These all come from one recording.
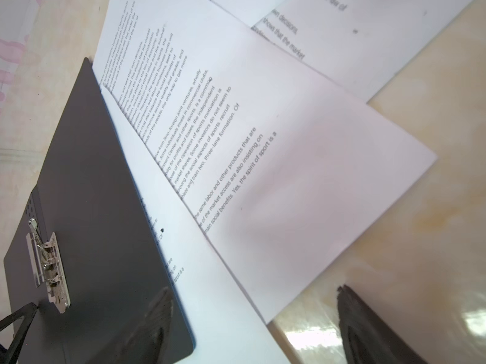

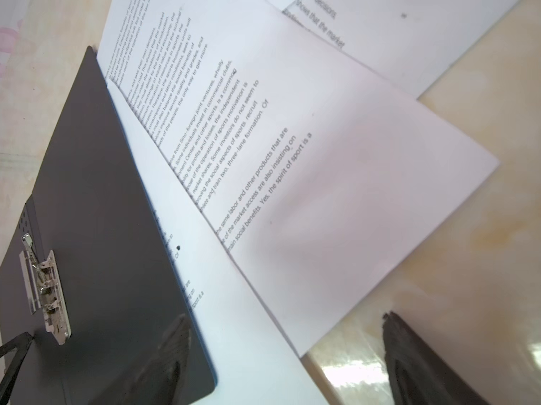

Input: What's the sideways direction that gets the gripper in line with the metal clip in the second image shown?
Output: left
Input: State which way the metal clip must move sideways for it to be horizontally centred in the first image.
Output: right
